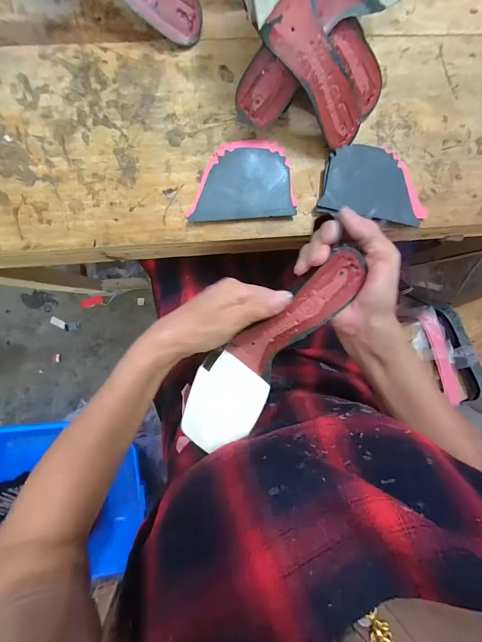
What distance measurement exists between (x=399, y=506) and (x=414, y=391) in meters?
0.162

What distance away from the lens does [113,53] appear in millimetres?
340

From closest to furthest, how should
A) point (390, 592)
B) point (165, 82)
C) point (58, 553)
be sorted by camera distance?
point (390, 592) < point (58, 553) < point (165, 82)

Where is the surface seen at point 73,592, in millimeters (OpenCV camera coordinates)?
(-107, 173, 179)

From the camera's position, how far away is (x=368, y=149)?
1.145 feet

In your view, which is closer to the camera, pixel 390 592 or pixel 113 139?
pixel 390 592

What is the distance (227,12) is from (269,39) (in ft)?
0.463

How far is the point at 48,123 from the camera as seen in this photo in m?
0.339

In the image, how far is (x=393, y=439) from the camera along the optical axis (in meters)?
0.209

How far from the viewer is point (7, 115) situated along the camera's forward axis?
1.100ft

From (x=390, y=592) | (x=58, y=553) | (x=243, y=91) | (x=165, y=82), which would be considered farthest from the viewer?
(x=165, y=82)

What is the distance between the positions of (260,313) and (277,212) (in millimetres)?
159

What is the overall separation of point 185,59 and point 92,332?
89.0cm

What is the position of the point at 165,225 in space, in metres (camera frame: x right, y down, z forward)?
(-0.094, -0.119, 0.350)

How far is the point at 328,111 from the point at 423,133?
0.150m

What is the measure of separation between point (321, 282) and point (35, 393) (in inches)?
45.09

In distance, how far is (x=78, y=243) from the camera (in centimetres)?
34.4

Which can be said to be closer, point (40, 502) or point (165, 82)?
point (40, 502)

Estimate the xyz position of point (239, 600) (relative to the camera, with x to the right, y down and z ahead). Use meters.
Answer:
(-0.001, 0.140, 0.142)

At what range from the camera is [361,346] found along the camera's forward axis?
0.276 metres

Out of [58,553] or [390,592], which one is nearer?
[390,592]

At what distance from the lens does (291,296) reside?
25.3cm

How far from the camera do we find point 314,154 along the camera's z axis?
0.361 metres
